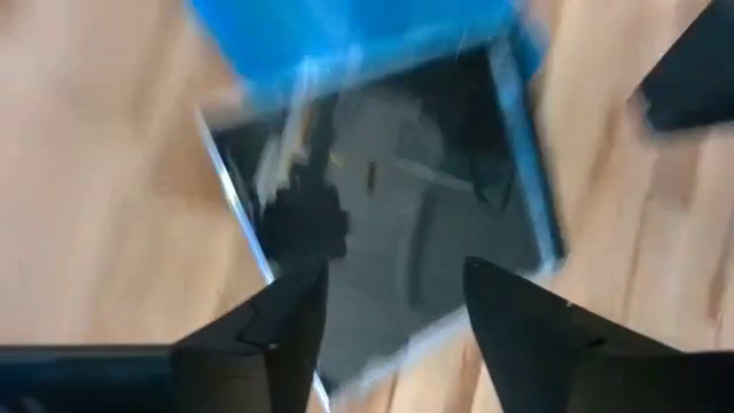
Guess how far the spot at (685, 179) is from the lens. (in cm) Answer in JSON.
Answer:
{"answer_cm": 24.2}
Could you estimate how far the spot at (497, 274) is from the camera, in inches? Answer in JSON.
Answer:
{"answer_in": 3.6}
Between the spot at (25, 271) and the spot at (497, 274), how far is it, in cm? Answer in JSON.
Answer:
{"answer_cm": 15.7}
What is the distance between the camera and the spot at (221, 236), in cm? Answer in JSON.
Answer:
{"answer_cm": 15.0}
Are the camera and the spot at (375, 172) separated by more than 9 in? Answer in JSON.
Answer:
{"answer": false}
